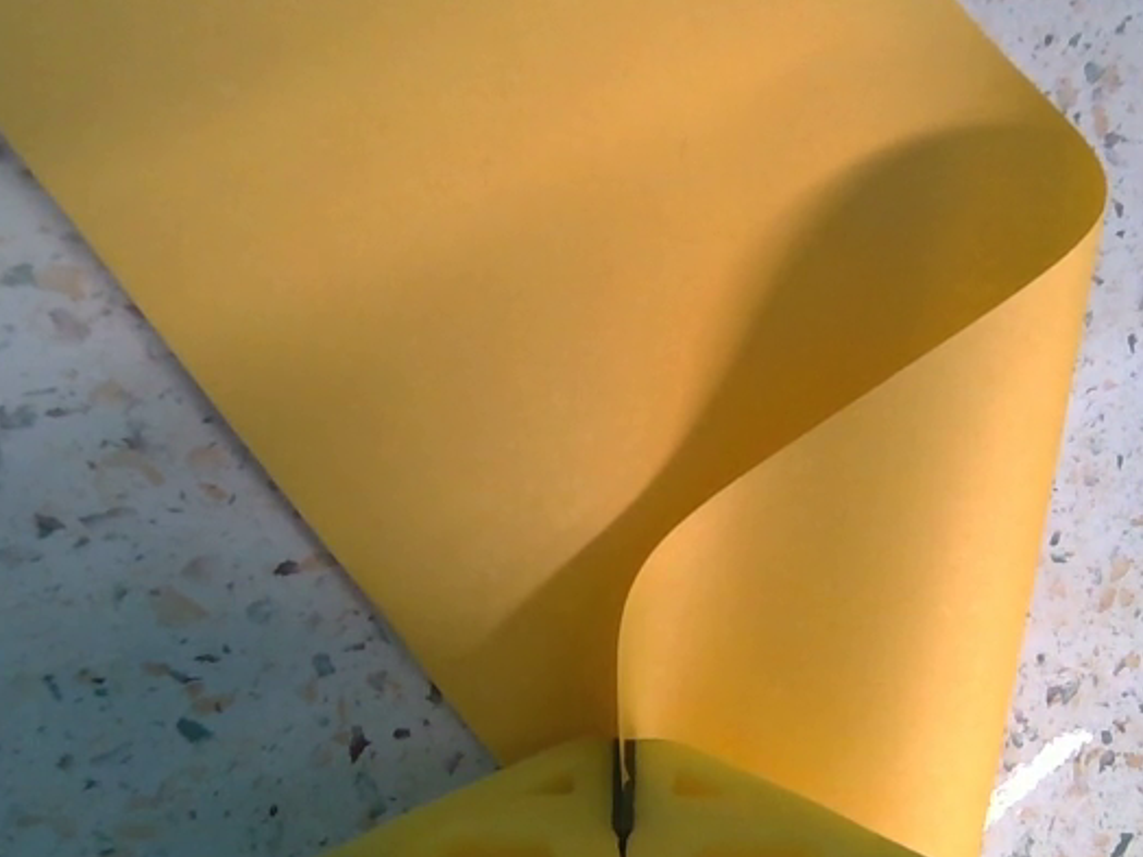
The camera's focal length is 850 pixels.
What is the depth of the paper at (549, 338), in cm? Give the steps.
Physical span ≈ 11.1 cm
Endpoints: (97, 252), (1059, 436)
Span in pixels = √((1059 − 97)² + (436 − 252)²) = 979 px
Distance from the camera = focal length × physical span ÷ span in pixels = 850 × 11.1 ÷ 979 = 9.6 cm
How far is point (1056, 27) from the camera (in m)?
0.113
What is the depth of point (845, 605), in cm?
10.1
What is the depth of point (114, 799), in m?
0.078
